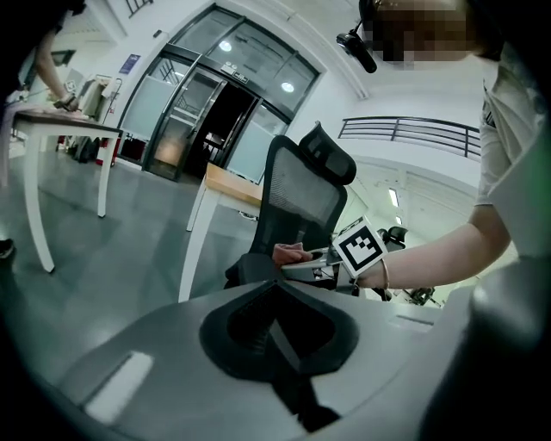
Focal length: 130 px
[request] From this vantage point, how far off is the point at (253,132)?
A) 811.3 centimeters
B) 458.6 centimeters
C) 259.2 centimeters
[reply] C
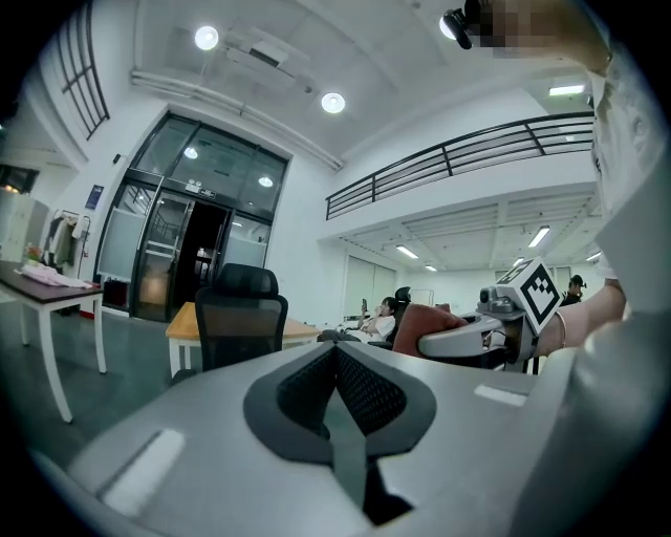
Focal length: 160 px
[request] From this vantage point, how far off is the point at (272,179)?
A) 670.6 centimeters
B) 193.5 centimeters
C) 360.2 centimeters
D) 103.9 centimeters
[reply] C
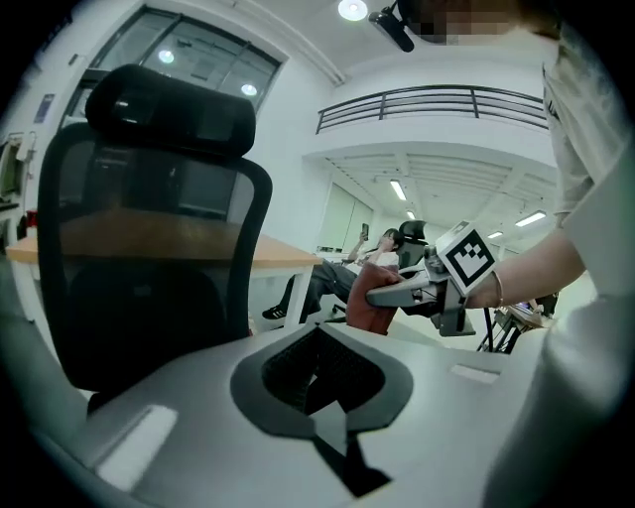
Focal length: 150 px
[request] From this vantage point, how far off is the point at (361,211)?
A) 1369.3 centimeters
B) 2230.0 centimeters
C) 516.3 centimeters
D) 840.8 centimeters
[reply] C
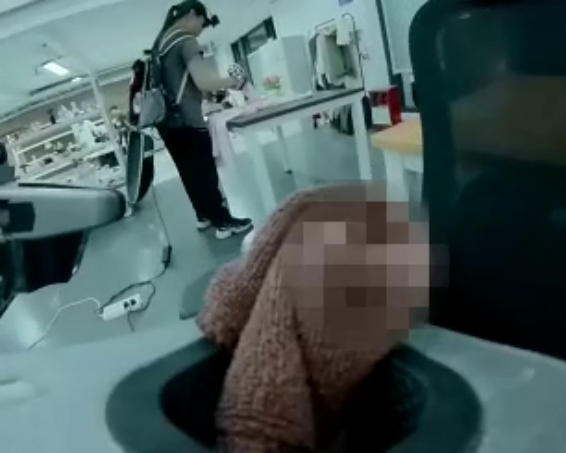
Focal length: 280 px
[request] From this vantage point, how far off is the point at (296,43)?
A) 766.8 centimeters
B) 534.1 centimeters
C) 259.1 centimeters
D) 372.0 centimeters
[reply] D
